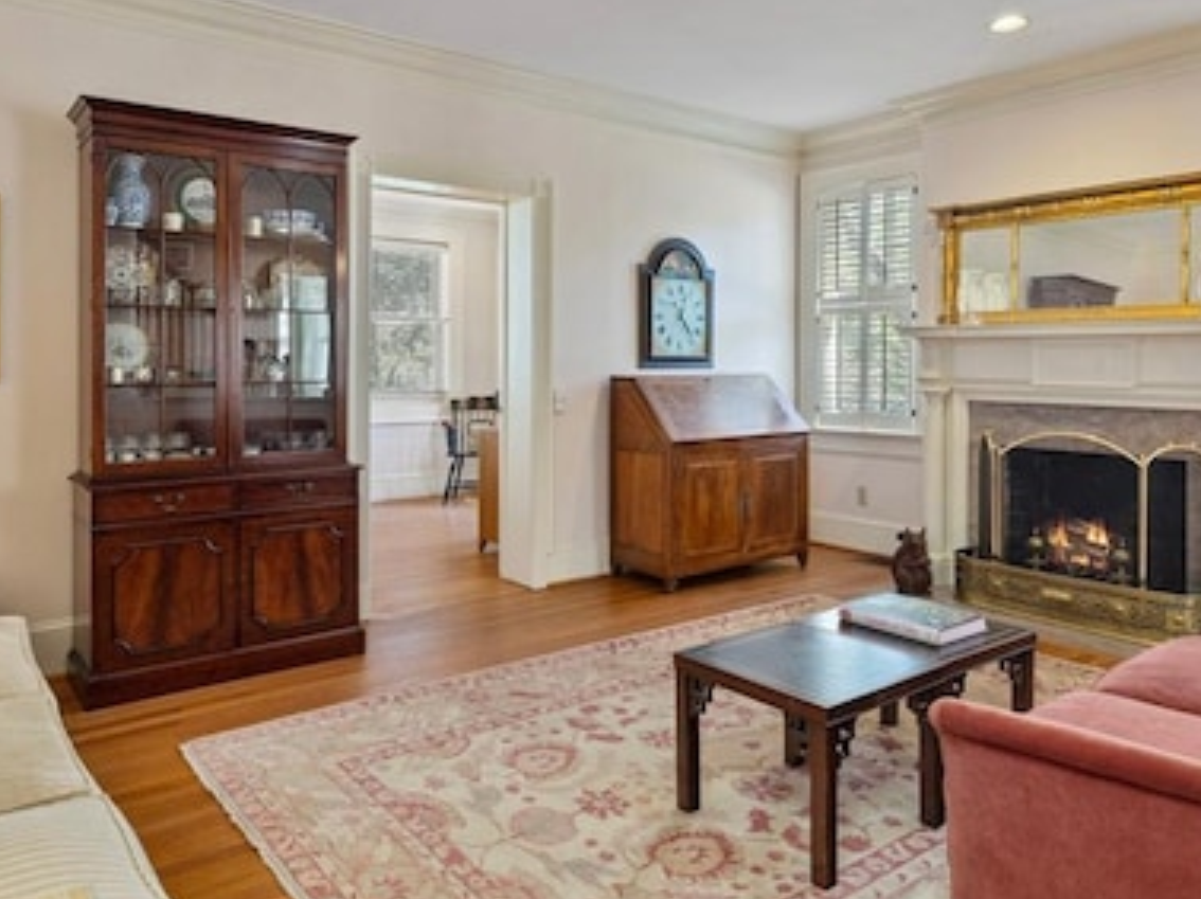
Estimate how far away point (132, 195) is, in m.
3.658
